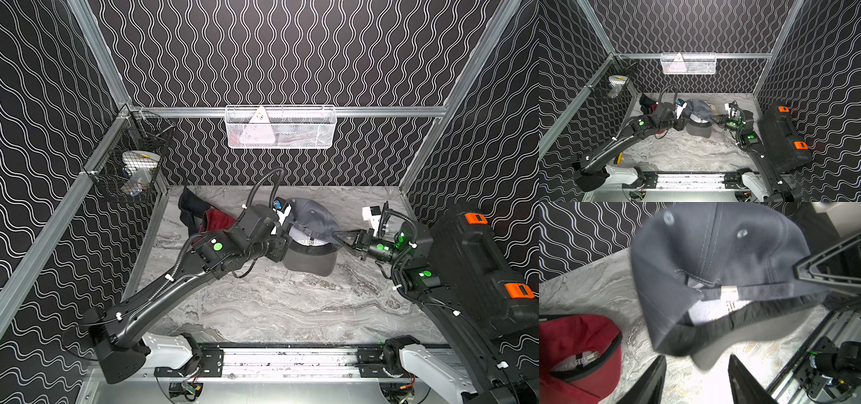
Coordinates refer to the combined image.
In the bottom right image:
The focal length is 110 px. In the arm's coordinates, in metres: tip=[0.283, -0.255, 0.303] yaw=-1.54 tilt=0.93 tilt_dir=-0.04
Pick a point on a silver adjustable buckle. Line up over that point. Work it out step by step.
Silver adjustable buckle: pixel (729, 291)
Spot straight below the gripper: (689, 357)
Gap right in the image ~ 0.041 m
Gap up in the image ~ 0.073 m
Image right, in the arm's axes = (cos(yaw), sin(yaw)) = (cos(-1.54), sin(-1.54)) = (0.031, -1.000)
Image up, in the arm's axes = (-sin(yaw), cos(yaw)) = (1.000, 0.031)
Move = gap right * image right + gap up * image up = 0.041 * (0.031, -1.000) + 0.073 * (1.000, 0.031) = (0.074, -0.039) m
New position = tip + move = (0.283, -0.255) + (0.074, -0.039) = (0.357, -0.294) m
Length of the move = sqrt(0.074**2 + (-0.039)**2) = 0.084 m
Lined up to begin with (within 0.02 m)? 0.084 >= 0.02, so no
